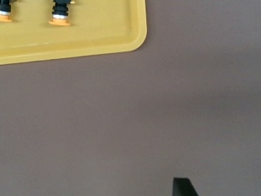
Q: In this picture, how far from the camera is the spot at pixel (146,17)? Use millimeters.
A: 574 mm
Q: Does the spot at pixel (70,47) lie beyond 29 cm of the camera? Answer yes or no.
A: yes
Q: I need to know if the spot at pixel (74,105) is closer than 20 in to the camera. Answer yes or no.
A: no
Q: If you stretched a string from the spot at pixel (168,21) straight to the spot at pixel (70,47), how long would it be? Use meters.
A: 0.188 m
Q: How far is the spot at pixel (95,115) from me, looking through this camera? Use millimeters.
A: 646 mm
